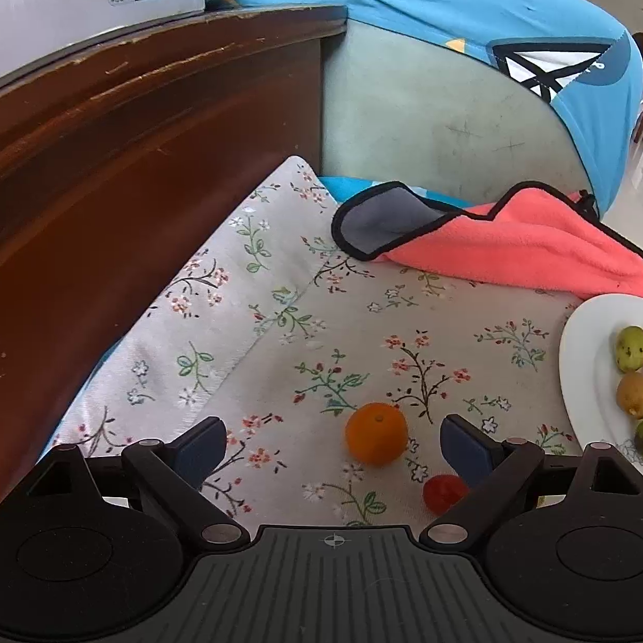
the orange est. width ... 30 mm.
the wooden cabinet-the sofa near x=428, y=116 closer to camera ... The wooden cabinet.
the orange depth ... 167 mm.
